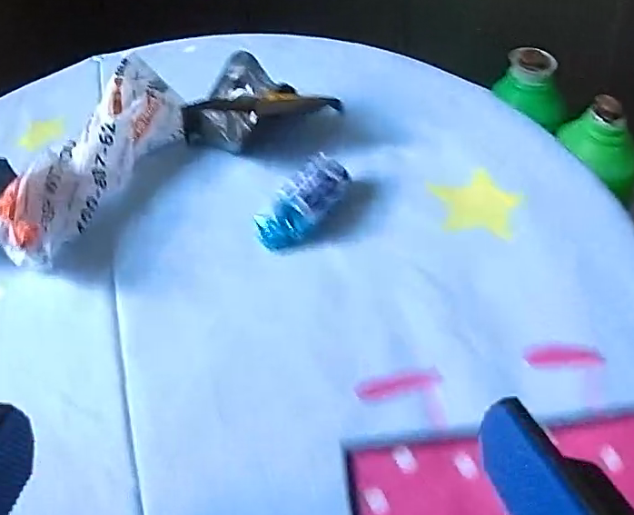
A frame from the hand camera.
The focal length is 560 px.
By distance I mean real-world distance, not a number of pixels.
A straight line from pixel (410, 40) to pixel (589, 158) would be 46 cm long.
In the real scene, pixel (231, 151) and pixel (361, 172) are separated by 8 cm, point to point.
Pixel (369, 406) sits 20 cm from the camera.
